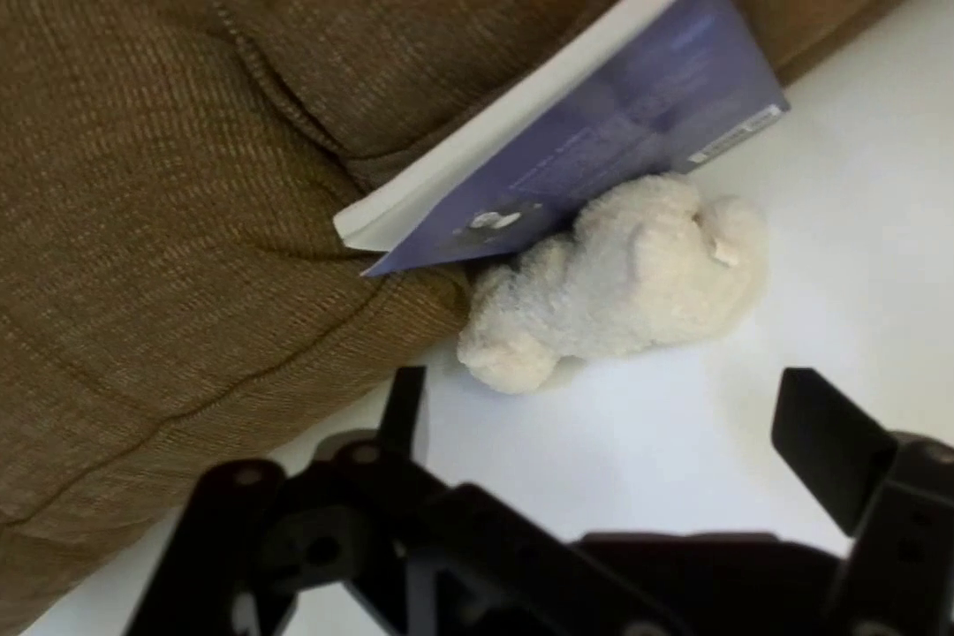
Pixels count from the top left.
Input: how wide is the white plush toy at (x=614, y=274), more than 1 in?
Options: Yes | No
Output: Yes
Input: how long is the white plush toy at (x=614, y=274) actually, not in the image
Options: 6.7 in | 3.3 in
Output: 6.7 in
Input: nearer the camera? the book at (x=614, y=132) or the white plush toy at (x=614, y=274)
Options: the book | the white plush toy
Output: the book
